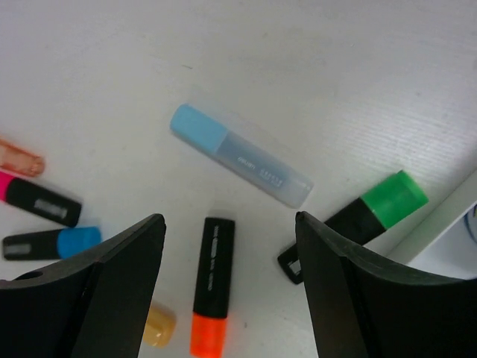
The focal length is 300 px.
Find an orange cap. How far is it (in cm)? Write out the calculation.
Location: (209, 335)
Edges: (191, 335), (224, 338)
Span in the image = √((224 − 191)² + (338 − 335)²) = 33 px
True span ≈ 2.5 cm
Depth = focal length × true span ÷ span in the image = 300 × 2.5 ÷ 33 = 22.7 cm
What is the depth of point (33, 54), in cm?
28.5
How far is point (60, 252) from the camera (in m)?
0.247
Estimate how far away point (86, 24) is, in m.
0.269
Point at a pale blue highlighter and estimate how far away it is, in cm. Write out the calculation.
Location: (238, 154)
Edges: (173, 114), (306, 198)
Span in the image = √((306 − 173)² + (198 − 114)²) = 157 px
True span ≈ 11.7 cm
Depth = focal length × true span ÷ span in the image = 300 × 11.7 ÷ 157 = 22.4 cm
